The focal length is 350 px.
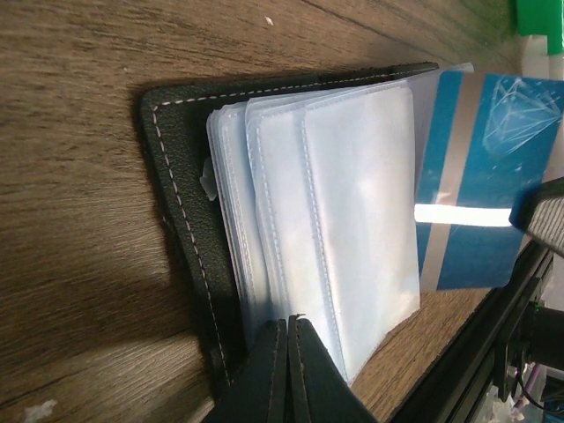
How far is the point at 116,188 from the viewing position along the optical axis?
6.9 cm

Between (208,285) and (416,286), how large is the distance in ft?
0.319

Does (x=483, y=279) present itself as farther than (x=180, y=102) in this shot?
Yes

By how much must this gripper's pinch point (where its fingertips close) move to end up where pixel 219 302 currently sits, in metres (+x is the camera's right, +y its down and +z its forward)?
(-0.017, -0.013, -0.010)

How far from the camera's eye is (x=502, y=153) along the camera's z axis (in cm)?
12.9

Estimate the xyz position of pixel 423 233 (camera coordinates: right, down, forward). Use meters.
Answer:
(0.055, 0.008, 0.136)

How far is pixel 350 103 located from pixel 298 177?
1.14 inches

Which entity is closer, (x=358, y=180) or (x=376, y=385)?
(x=358, y=180)

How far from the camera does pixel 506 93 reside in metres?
0.122

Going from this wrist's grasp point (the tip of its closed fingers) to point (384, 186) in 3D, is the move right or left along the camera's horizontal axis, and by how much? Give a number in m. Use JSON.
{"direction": "right", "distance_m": 0.033}

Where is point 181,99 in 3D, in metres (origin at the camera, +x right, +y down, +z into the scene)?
(-0.023, -0.026, 0.076)

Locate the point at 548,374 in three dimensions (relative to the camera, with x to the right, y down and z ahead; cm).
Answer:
(49.7, 30.3, 64.6)

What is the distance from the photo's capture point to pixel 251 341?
0.091m

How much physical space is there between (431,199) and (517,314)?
317mm

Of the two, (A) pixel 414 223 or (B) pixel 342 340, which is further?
(A) pixel 414 223

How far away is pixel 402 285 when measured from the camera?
136mm

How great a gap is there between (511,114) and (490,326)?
25.8 centimetres

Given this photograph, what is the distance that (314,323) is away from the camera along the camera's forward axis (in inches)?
3.90

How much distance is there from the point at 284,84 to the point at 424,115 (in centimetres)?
5.5

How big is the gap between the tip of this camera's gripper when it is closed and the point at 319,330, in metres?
0.011

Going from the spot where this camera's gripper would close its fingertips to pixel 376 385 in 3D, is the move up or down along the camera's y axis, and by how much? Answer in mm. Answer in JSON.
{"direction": "down", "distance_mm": 45}

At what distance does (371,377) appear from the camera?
154mm

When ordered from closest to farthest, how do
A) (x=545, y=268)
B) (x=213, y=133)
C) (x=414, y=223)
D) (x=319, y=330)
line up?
(x=213, y=133) → (x=319, y=330) → (x=414, y=223) → (x=545, y=268)

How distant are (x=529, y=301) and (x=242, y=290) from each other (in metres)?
0.431

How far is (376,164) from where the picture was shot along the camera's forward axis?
0.111 meters

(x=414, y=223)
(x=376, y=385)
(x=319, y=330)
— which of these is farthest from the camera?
(x=376, y=385)

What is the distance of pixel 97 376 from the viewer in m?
0.069
